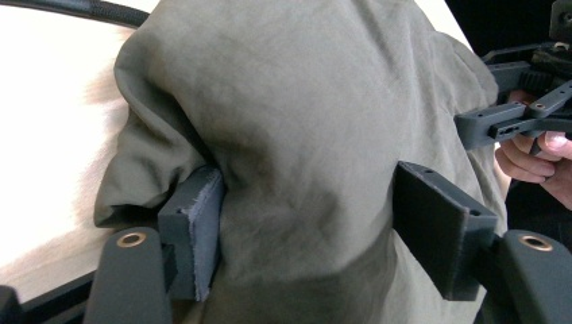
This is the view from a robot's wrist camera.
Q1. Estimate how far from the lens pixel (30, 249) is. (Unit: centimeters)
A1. 7.6

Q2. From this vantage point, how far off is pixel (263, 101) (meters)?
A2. 0.074

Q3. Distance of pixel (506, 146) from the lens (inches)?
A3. 9.7

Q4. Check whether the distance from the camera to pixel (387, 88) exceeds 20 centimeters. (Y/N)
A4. N

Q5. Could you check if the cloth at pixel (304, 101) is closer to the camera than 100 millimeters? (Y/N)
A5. Y

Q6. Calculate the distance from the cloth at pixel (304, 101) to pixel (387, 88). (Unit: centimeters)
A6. 4.2

